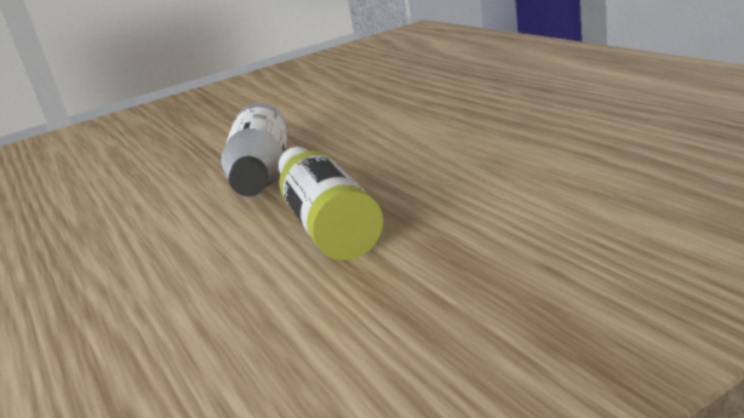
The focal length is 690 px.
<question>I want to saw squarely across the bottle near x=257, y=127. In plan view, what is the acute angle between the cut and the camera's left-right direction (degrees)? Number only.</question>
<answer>1</answer>
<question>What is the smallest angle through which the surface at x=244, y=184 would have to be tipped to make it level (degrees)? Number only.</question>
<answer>90</answer>
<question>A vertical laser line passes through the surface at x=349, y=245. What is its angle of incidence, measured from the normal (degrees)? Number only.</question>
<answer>90</answer>
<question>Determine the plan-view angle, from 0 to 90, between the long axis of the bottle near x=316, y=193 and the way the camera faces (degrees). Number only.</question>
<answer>16</answer>
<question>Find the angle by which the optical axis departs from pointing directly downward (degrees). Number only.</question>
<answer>65</answer>
